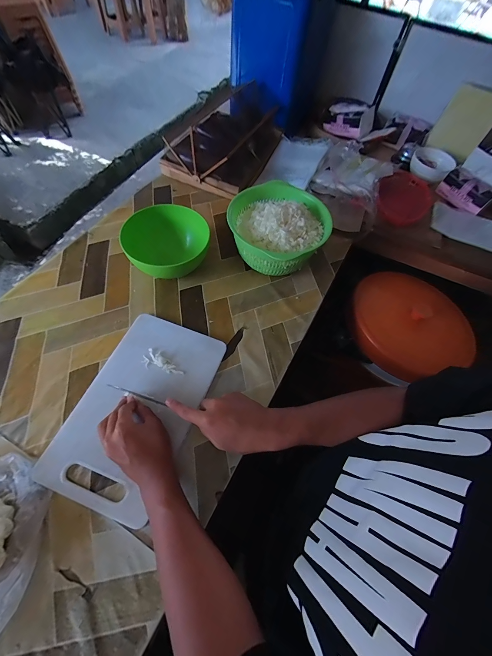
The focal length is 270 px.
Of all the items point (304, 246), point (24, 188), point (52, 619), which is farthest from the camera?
point (24, 188)

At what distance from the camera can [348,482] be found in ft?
1.125

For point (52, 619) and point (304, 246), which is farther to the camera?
point (304, 246)

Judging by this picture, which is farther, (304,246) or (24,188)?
(24,188)

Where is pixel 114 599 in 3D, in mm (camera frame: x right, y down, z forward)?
(-176, 363, 366)

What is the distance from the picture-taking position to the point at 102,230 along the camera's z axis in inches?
27.41

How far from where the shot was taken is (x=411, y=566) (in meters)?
0.211

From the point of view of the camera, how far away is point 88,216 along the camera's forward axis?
2075 millimetres

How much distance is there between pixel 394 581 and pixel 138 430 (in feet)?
1.129

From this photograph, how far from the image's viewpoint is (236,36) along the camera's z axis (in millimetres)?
797

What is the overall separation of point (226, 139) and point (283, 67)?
249mm

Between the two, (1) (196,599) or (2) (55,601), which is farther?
(2) (55,601)

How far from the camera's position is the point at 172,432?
1.554 feet

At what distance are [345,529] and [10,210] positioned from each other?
2.576 m

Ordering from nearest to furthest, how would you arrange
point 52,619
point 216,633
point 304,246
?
point 216,633, point 52,619, point 304,246

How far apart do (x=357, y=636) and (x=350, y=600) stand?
2.3 centimetres

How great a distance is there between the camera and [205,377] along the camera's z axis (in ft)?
1.719

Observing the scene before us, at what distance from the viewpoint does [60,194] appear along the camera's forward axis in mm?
2045

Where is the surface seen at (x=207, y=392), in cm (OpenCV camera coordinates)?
(-7.2, 12.2, 51.4)

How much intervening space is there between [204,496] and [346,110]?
3.785 ft

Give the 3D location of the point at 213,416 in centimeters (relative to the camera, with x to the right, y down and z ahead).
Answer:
(-4.8, 12.9, 39.9)

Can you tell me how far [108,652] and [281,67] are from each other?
1282 mm

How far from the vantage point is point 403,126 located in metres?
0.958
